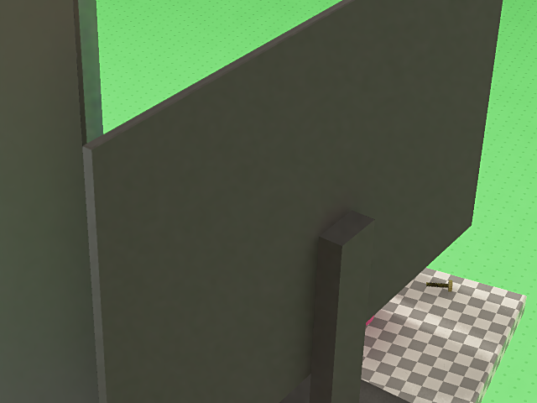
Question: Is the point at (366, 303) farther from the camera than the point at (521, 88), or is it the other way around?
Answer: I'd go with the point at (521, 88).

Question: Tell me how far into the scene the point at (404, 272) sits, measured from the camera.
Answer: Approximately 1.283 m.

Question: I'm trying to tell which is farther from the camera, the point at (16, 279) or the point at (349, 402).
Answer: Looks like the point at (349, 402).

Question: Say how far the point at (349, 402) is from the point at (16, 279).
Answer: I get 0.405 m.

Question: From where this photo was taken, how far away is the point at (170, 357)?
Answer: I'd say 0.948 m.

Question: Straight-line distance, the point at (170, 357) to the point at (61, 126)?
Answer: 0.202 m

Question: How far is the point at (404, 272) from the point at (366, 303)?
Answer: Roughly 0.134 m in a straight line.

